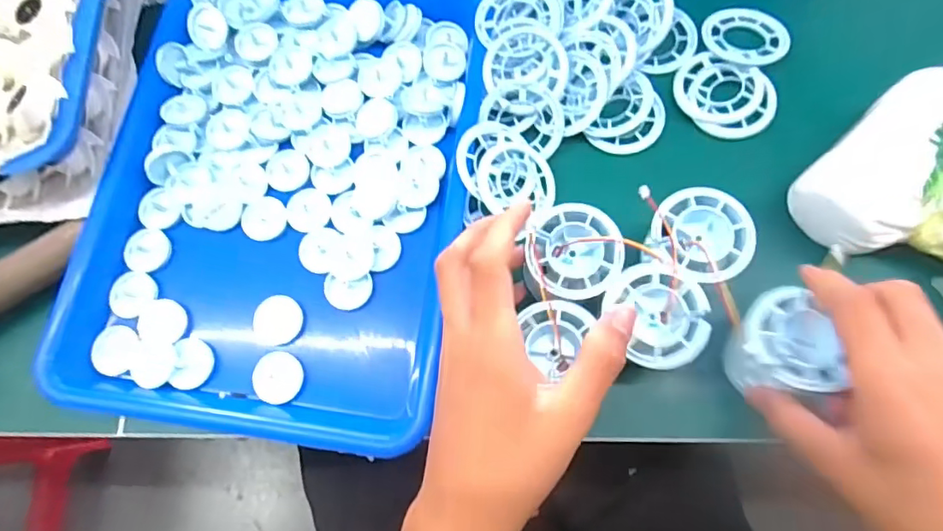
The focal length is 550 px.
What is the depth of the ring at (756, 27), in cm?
38.6
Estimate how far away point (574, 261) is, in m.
0.31
